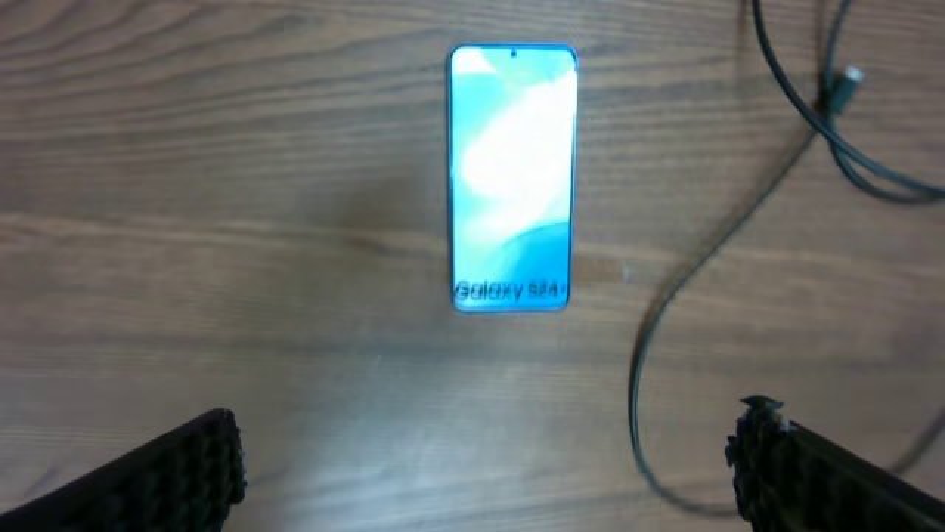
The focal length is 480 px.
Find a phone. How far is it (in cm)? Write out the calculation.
Pixel: (513, 80)
Endpoints: (513, 45), (513, 311)
Span in pixels = 311 − 45 = 266 px
Real span ≈ 15.7 cm
Distance from the camera = focal length × real span ÷ span in pixels = 480 × 15.7 ÷ 266 = 28.3 cm
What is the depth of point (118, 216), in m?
0.281
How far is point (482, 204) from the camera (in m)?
0.290
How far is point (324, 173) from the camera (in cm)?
28.6
